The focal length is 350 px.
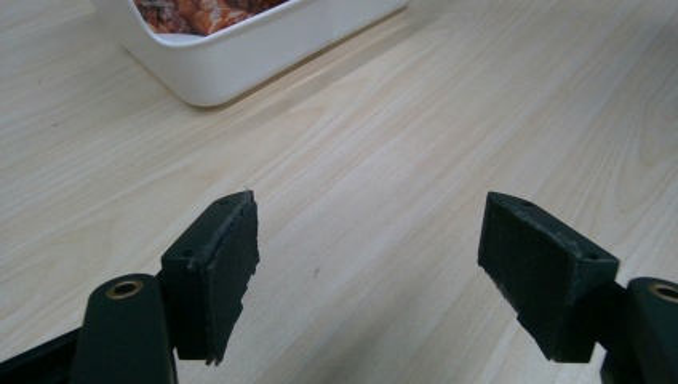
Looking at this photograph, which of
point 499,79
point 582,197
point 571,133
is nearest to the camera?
point 582,197

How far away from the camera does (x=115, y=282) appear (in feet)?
0.225

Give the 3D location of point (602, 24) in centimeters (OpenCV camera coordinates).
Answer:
(21.7, -13.9, 28.5)

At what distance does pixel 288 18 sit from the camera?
205 millimetres

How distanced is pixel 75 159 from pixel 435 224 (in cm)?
20.4

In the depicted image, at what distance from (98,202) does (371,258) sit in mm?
145

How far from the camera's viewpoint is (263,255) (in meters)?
0.165

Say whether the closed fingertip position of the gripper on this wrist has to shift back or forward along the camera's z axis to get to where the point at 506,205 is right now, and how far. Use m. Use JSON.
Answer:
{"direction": "back", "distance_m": 0.025}

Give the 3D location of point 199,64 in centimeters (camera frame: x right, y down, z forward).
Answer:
(-7.6, -6.9, 18.7)

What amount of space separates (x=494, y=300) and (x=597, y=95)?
0.575 ft

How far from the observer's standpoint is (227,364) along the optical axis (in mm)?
138

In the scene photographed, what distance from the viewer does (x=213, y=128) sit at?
0.212 m

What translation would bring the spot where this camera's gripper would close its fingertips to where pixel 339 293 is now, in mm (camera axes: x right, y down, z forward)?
(-9, 38, 41)

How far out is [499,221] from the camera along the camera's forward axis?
9.0 cm

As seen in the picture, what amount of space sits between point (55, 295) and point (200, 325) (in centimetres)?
13.0

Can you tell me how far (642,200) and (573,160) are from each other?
38 mm

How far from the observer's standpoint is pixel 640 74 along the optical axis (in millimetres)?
247

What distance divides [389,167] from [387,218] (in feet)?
0.110

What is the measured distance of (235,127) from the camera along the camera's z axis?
0.213 metres

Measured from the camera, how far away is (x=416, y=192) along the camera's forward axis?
0.611ft

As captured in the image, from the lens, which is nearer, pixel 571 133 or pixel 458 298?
pixel 458 298

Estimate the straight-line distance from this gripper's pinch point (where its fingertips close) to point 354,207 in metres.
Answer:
0.067

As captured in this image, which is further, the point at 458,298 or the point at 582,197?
the point at 582,197

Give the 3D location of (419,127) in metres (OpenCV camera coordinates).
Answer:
(0.050, -0.040, 0.215)

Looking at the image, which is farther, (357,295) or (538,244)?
(357,295)

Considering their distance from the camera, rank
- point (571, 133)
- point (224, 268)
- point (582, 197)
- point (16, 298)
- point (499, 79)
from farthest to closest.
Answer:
point (499, 79), point (571, 133), point (582, 197), point (16, 298), point (224, 268)

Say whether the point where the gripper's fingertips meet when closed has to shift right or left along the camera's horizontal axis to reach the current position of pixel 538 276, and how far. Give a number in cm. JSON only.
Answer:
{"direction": "right", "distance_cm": 3.5}
